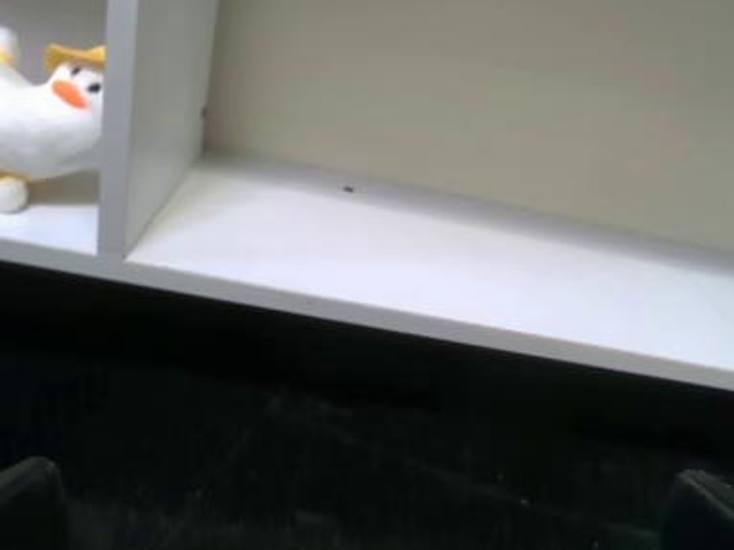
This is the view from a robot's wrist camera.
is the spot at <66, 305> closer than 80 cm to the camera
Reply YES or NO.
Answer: YES
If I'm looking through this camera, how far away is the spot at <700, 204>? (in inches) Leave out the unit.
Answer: 19
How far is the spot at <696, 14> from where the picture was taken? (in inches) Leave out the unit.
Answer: 17
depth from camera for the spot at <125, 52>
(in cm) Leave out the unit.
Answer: 26
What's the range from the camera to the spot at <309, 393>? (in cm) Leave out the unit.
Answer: 39
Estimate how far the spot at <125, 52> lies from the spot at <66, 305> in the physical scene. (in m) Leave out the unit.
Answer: 0.22
